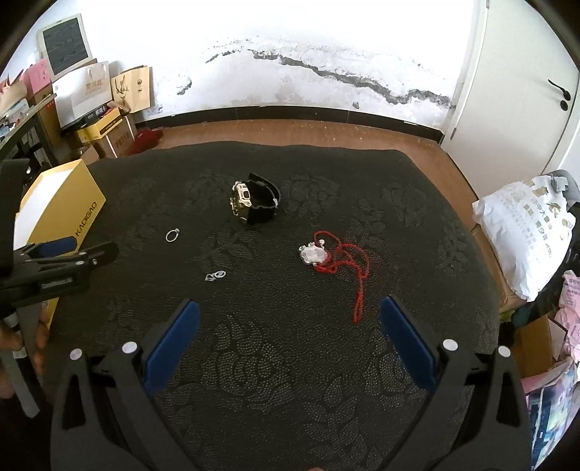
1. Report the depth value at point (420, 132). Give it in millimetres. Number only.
1393
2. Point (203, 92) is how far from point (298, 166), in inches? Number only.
55.0
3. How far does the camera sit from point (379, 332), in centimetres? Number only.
21.2
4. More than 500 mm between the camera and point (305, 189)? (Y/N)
N
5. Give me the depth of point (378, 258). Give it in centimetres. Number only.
26.7
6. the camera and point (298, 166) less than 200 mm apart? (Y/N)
N
